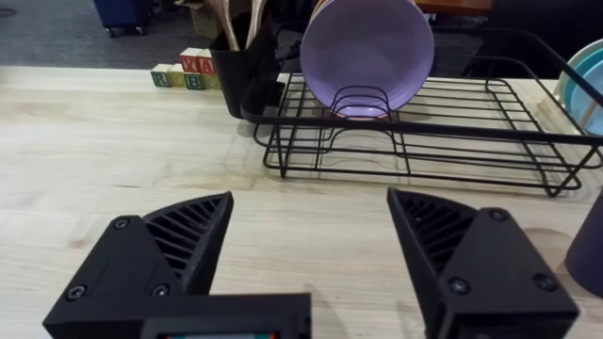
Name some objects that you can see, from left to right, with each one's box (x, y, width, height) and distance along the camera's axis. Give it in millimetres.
- wooden letter block: [151, 64, 21, 24], 597 mm
- wooden letter block: [168, 64, 18, 24], 589 mm
- wooden letter block: [180, 48, 23, 25], 570 mm
- wooden letter block: [184, 73, 20, 17], 593 mm
- wooden letter block: [198, 49, 18, 25], 572 mm
- wooden letter block: [202, 73, 19, 17], 590 mm
- black utensil holder: [209, 13, 71, 106], 418 mm
- black wire dish rack: [241, 28, 362, 169], 330 mm
- purple bowl: [301, 0, 133, 117], 485 mm

